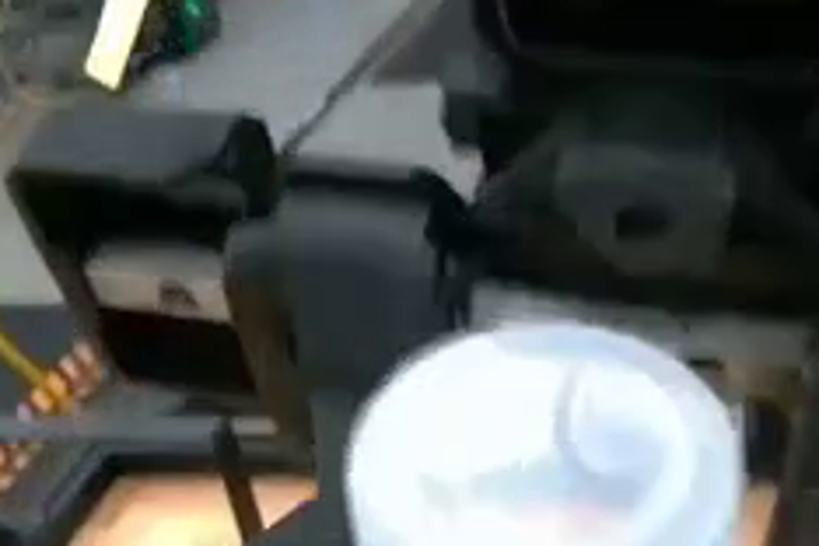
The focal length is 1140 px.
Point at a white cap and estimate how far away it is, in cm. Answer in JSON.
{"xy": [547, 463], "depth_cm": 8.9}
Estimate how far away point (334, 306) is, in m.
0.141
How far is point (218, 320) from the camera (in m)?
0.177
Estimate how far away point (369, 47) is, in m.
4.182
